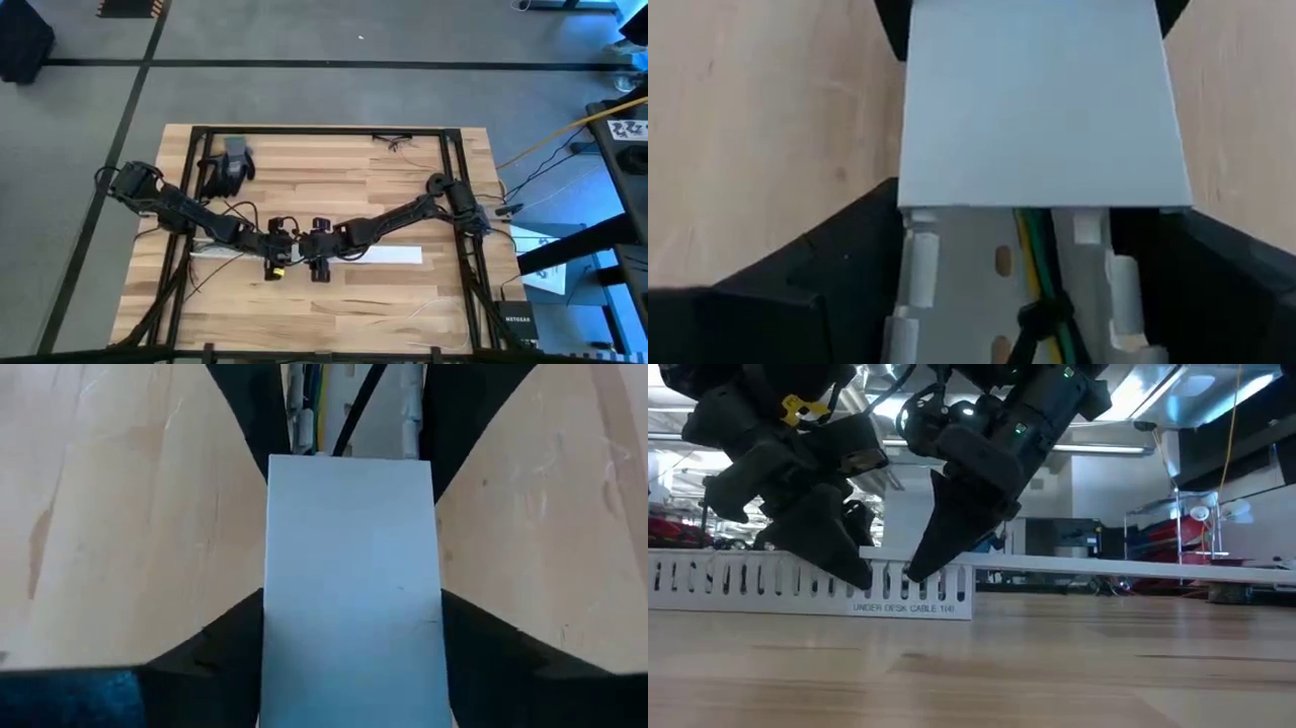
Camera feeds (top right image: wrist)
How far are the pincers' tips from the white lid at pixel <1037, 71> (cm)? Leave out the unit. 3.8
